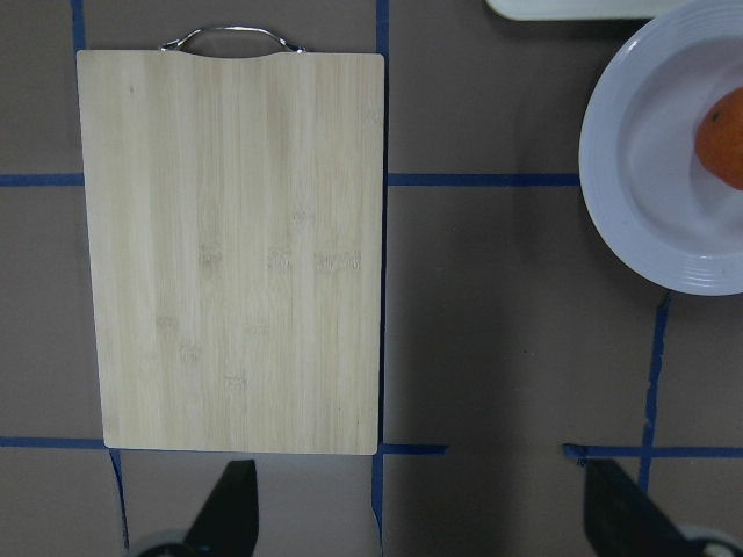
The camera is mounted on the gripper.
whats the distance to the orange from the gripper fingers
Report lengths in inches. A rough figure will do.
about 14 inches

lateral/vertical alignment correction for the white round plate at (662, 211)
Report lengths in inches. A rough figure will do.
right 9 inches, up 3 inches

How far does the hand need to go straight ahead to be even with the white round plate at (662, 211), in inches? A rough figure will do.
about 11 inches

